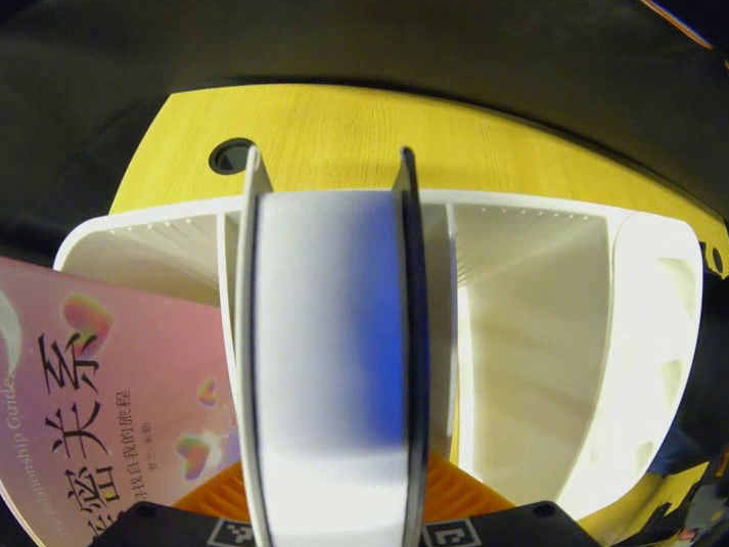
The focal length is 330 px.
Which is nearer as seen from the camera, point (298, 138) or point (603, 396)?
point (603, 396)

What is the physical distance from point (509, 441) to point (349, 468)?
0.21 meters

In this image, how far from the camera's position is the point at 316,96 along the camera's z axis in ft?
1.06

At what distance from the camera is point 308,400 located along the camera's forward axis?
0.222 feet

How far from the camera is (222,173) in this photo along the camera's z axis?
0.30 metres

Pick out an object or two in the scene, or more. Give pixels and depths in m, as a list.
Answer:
- yellow tabletop (345, 140): 0.312 m
- thick book (332, 390): 0.069 m
- pink book (97, 400): 0.079 m
- white bookshelf (559, 339): 0.167 m

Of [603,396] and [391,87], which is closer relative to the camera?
[603,396]

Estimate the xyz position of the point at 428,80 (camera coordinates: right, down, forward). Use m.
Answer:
(0.075, -0.247, 0.301)

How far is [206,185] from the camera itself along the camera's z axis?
29.1cm

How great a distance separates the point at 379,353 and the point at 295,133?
1.021 ft

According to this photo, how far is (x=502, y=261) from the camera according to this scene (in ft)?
0.69

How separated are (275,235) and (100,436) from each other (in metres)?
0.11

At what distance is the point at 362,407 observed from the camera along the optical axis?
0.223 feet

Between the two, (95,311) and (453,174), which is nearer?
(95,311)

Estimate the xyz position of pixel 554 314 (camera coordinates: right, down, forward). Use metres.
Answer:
(0.117, 0.025, 0.174)

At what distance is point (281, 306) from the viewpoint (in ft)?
0.24

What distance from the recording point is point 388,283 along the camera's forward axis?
78 millimetres

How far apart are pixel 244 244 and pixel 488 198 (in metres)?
0.09
